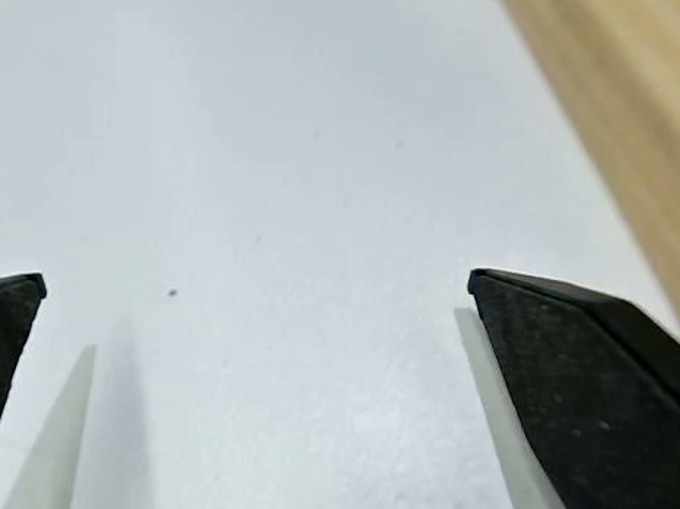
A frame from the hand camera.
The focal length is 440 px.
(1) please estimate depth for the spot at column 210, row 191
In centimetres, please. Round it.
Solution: 14
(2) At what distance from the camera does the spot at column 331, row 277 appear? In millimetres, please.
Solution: 120
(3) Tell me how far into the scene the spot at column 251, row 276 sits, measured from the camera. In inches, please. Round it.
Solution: 5
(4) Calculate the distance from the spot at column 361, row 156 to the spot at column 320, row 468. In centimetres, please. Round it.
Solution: 9
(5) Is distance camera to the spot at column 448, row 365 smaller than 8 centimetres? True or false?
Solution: False
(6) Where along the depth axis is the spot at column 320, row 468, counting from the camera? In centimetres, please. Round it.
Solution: 10
